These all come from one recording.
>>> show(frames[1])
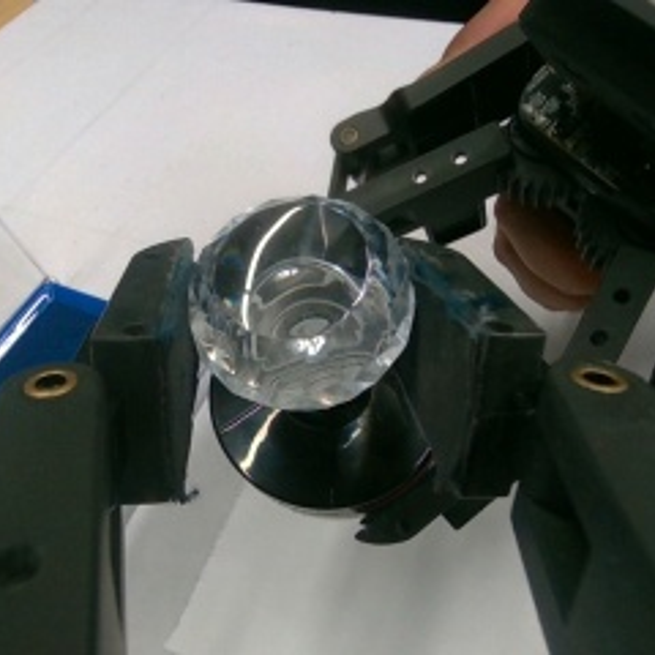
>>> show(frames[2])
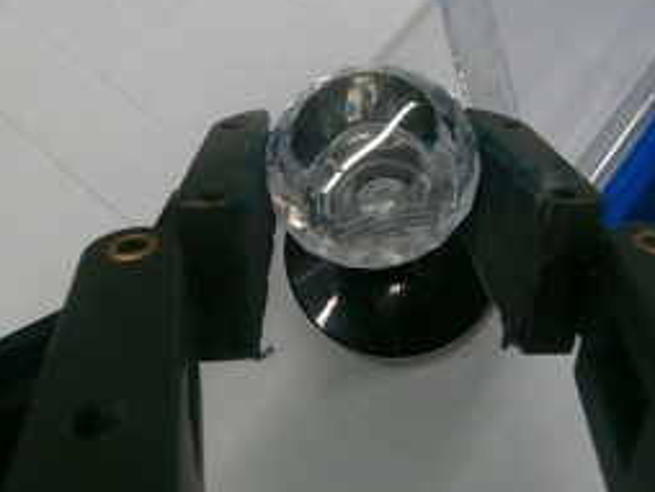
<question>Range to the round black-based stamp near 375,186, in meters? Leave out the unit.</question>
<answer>0.094</answer>
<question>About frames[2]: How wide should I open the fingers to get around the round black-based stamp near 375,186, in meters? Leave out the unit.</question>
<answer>0.031</answer>
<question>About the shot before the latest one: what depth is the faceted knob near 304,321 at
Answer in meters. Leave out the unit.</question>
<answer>0.094</answer>
